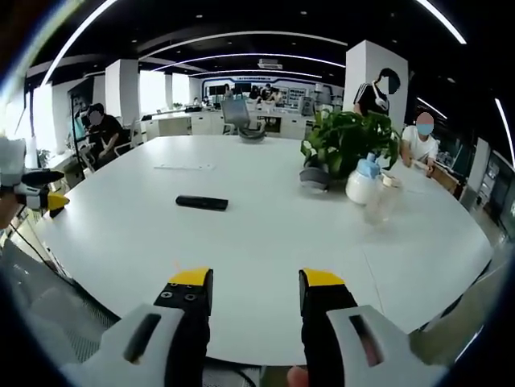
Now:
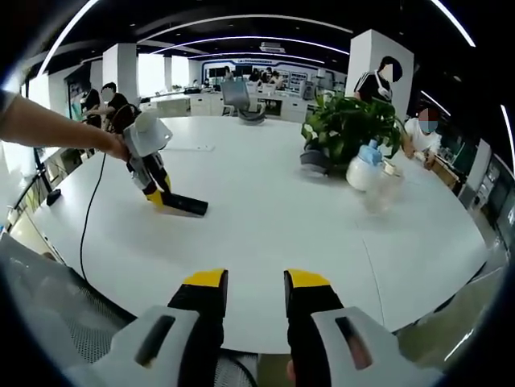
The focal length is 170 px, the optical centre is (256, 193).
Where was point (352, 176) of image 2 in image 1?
[351, 190]
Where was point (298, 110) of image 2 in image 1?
[298, 126]
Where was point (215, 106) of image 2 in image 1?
[215, 124]
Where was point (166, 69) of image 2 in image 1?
[167, 87]
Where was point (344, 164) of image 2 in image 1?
[343, 178]
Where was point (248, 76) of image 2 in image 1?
[247, 94]
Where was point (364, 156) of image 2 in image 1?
[362, 169]
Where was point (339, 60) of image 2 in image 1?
[336, 74]
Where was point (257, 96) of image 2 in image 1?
[257, 113]
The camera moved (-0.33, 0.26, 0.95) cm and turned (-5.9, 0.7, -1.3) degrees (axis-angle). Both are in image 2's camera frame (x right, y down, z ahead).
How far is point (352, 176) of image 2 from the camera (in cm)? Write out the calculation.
Same point in image 1: (351, 190)
Lens distortion: too large to triangulate
Depth by eye ≈ 46.1 cm
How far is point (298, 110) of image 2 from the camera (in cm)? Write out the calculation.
Same point in image 1: (298, 126)
Lens distortion: too large to triangulate
Depth by eye ≈ 240.9 cm
